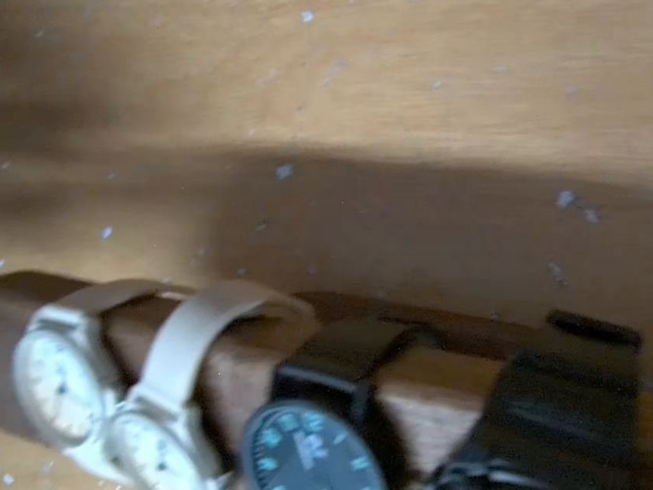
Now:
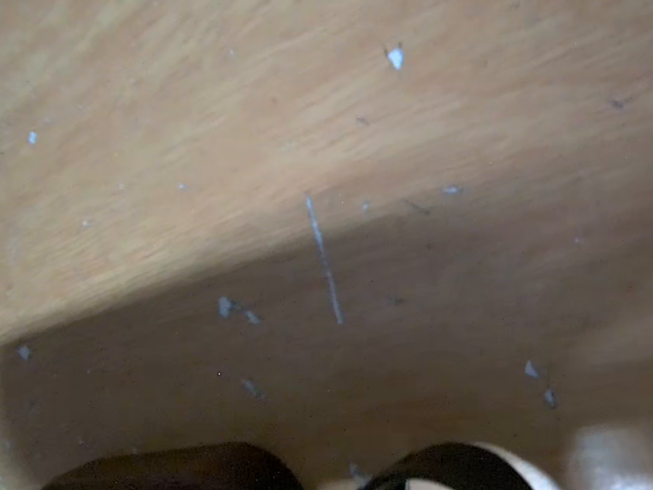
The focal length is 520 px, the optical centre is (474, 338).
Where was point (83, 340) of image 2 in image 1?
[372, 181]
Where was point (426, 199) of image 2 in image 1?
out of view
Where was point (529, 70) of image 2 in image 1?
out of view
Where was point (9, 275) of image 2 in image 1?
[307, 97]
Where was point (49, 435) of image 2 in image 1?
[268, 254]
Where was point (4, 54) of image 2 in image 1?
out of view
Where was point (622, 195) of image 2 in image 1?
out of view
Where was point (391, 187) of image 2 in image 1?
out of view
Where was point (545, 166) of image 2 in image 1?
out of view
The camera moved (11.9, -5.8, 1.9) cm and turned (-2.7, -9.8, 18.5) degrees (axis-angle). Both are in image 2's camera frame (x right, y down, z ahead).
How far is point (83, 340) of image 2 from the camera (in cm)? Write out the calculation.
Match in image 1: (372, 181)
Lens distortion: small, but non-square pixels can throw off triangulation
Depth by eye ~ 18.8 cm
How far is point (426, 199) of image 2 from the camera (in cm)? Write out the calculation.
Match in image 1: out of view, so can't triangulate
Depth by eye ~ 12.0 cm
